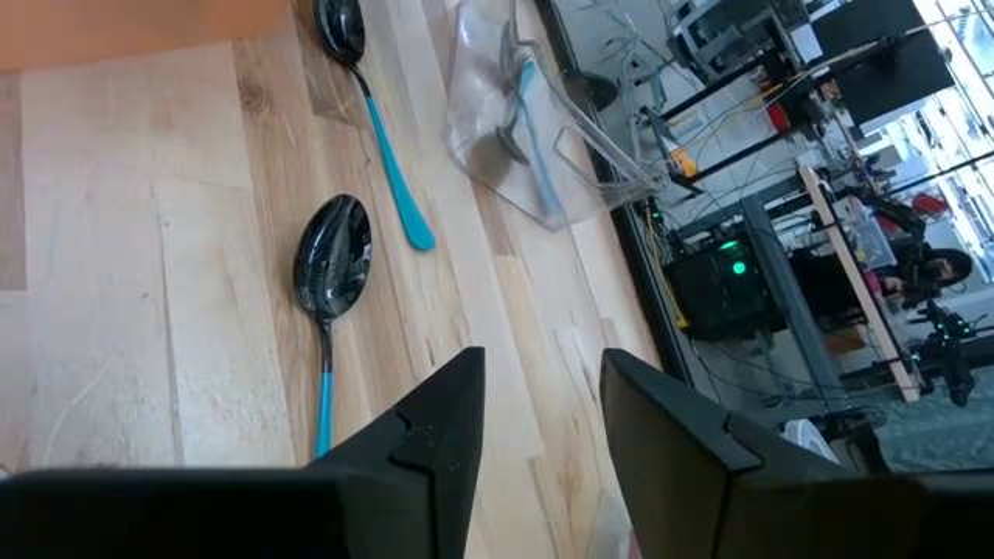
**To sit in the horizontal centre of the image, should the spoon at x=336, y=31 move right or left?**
Right.

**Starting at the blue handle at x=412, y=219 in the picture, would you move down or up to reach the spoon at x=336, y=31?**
Up.

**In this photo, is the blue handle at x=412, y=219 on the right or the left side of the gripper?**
Left.

